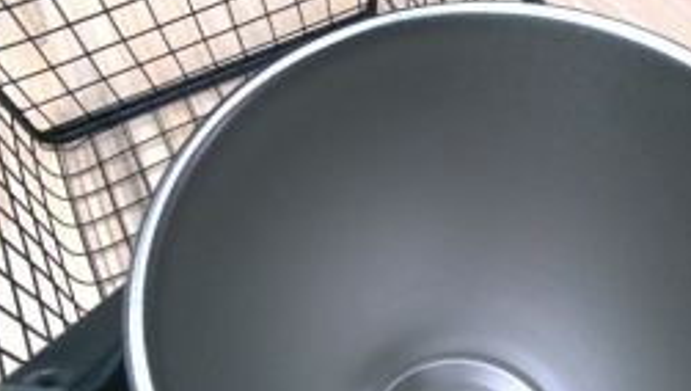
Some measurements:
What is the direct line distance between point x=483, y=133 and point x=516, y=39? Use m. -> My estimate is 0.015 meters.
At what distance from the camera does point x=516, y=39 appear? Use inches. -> Roughly 3.0 inches.
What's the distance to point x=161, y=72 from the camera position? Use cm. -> Looks like 26.1 centimeters.
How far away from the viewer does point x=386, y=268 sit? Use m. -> That's 0.101 meters.
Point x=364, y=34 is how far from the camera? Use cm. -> The camera is 7.8 centimeters from point x=364, y=34.
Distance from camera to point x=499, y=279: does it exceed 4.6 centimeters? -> yep
